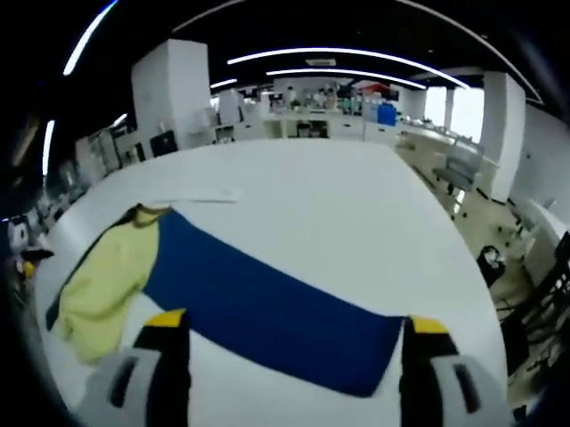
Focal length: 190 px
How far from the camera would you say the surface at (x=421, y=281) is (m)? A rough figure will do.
0.19 m

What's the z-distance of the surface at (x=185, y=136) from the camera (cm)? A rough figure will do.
223 cm

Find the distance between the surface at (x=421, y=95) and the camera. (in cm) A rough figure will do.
397 cm

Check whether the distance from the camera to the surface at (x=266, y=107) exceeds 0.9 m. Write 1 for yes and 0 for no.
1

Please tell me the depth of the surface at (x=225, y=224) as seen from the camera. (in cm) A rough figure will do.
31 cm

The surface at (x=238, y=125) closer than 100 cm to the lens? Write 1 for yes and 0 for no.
0

